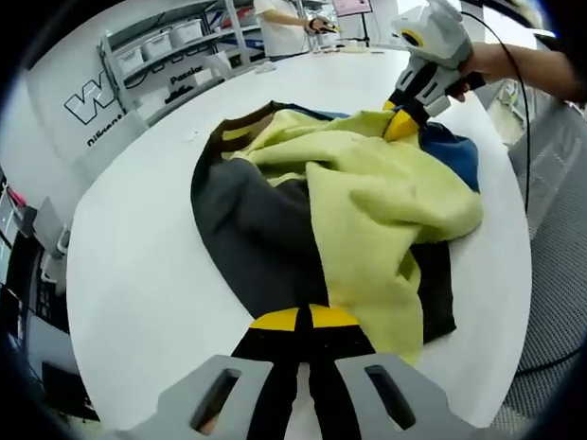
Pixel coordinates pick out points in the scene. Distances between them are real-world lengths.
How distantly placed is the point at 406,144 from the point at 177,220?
0.27 metres

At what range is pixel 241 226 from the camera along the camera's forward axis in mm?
150

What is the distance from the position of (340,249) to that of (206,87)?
7.902 feet

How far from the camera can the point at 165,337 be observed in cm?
12.3

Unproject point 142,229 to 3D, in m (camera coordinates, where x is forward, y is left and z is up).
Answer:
(0.216, 0.205, -0.013)

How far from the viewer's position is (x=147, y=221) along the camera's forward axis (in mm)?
222

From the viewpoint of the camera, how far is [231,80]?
0.85m

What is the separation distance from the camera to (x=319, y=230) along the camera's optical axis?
10.7 cm

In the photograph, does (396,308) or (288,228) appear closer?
(396,308)

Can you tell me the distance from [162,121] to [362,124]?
34.84 inches

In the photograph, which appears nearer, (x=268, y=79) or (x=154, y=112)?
(x=268, y=79)

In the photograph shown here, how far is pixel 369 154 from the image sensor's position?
136mm

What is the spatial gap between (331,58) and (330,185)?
1.10 m

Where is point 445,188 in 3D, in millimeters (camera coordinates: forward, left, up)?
(122, -118, 24)

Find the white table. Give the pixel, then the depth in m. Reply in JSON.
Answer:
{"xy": [133, 275], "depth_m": 0.170}

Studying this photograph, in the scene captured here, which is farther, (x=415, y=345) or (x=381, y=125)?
(x=381, y=125)

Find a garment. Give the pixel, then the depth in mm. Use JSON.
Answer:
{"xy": [342, 208], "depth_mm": 106}

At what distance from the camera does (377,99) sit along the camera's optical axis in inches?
12.09

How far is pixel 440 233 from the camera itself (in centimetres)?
10.8
